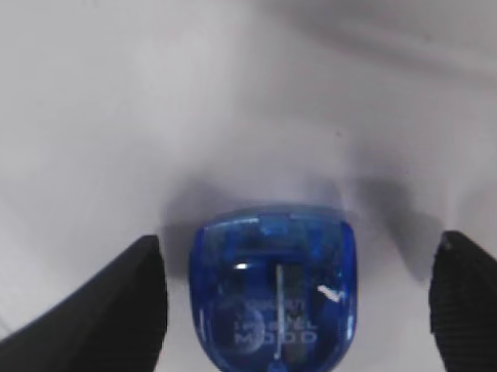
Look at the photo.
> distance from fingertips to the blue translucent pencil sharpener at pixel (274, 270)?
It measures 1.5 cm.
